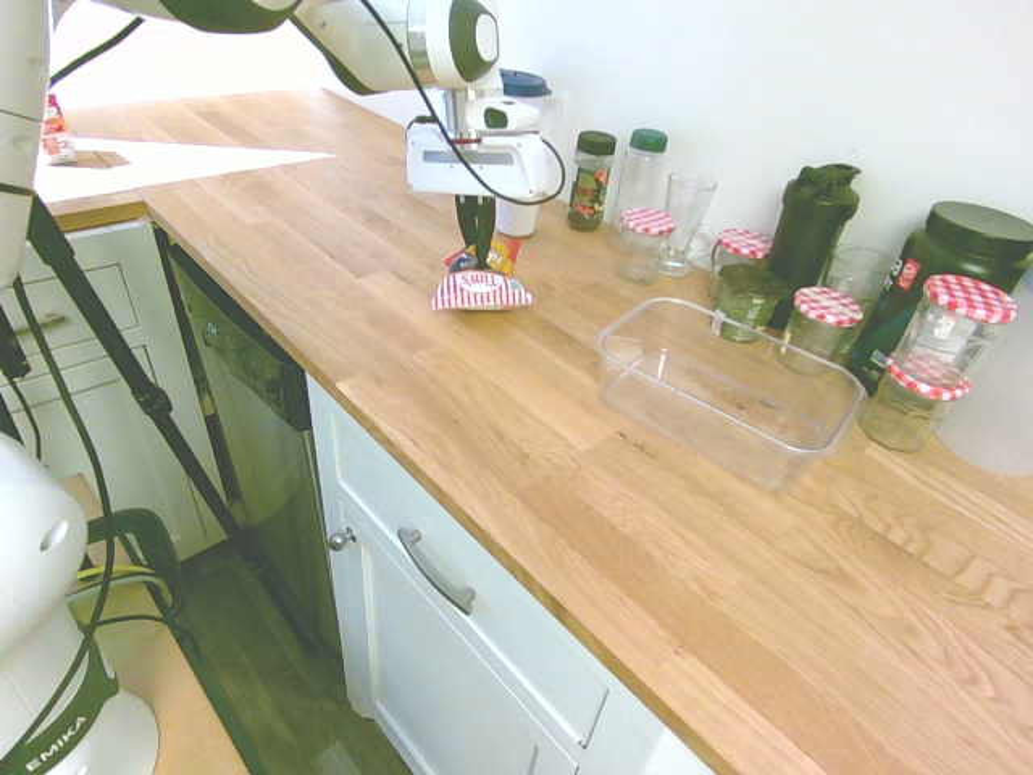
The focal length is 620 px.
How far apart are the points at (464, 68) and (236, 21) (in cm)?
38.5
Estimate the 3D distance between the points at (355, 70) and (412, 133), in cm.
15.5
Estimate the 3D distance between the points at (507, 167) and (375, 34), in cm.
20.6
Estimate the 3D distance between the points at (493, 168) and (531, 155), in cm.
5.7
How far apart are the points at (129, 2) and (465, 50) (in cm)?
38.4
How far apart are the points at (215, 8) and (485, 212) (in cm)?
53.2
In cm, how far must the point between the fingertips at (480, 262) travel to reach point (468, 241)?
3.4
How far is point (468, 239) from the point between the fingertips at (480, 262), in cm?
3.6
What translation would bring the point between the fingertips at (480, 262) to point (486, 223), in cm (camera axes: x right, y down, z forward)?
1.1, -4.3, -4.3
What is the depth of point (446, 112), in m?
0.754
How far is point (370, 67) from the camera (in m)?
0.667
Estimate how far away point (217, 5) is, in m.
0.300
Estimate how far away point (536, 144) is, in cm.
76.0
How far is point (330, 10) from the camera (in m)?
0.594
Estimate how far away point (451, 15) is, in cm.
62.4
